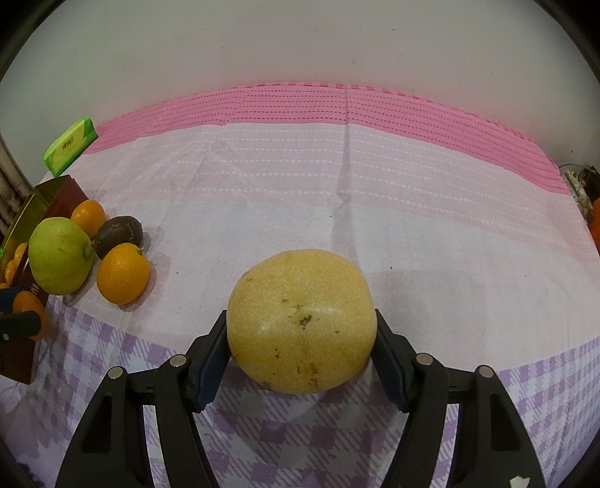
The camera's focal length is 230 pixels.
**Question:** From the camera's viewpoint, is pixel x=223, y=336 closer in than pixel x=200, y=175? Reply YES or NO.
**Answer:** YES.

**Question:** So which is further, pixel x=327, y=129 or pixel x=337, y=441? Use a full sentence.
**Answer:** For pixel x=327, y=129 versus pixel x=337, y=441, the deeper object is pixel x=327, y=129.

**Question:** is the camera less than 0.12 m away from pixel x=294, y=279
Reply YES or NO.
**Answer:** YES.

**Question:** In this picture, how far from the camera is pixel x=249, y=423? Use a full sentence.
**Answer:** In camera coordinates, pixel x=249, y=423 has a depth of 0.093 m.

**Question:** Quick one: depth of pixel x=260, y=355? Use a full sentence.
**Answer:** Pixel x=260, y=355 lies at roughly 0.078 m from the camera.

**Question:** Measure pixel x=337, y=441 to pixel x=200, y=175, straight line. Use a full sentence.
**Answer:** The straight-line distance between pixel x=337, y=441 and pixel x=200, y=175 is 0.222 m.

